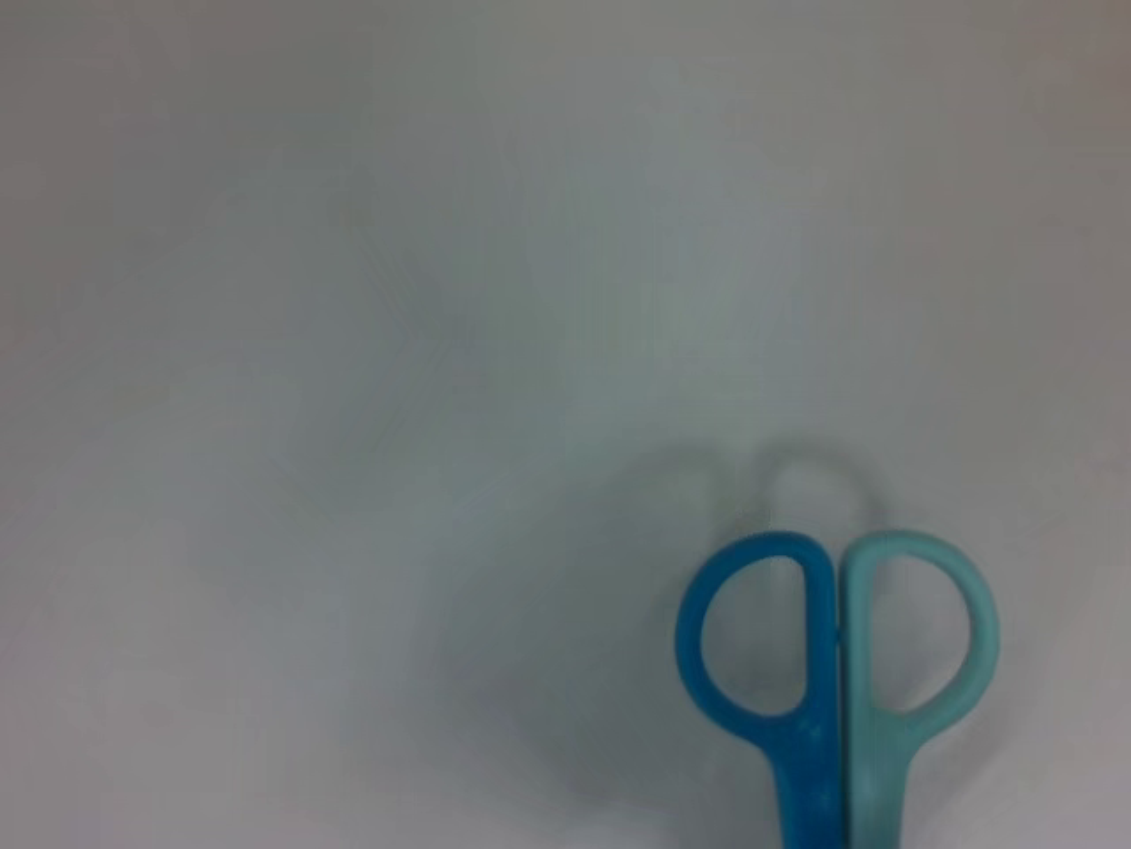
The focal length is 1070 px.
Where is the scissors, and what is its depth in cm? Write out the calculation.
Location: (834, 800)
Edge pixels: (688, 689), (983, 689)
Apparent size = 983 - 688 = 295 px
Physical size ~ 5.2 cm
Distance = focal length * physical size / apparent size = 1070 * 5.2 / 295 = 18.9 cm
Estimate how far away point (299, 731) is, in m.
0.200
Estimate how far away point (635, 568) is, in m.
0.201
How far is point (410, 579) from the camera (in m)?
0.201
